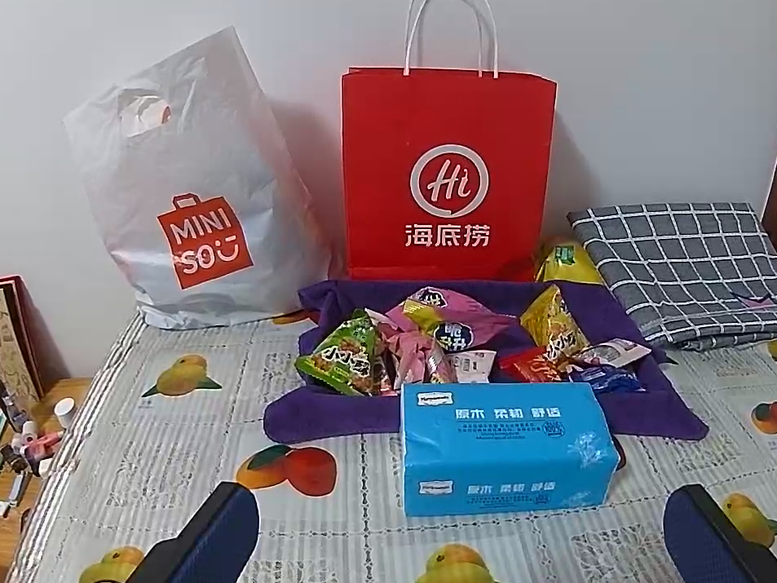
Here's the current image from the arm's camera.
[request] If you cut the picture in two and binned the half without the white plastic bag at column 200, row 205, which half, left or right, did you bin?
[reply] right
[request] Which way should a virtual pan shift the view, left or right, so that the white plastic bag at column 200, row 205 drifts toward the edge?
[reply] right
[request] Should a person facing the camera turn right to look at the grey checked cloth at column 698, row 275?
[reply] no
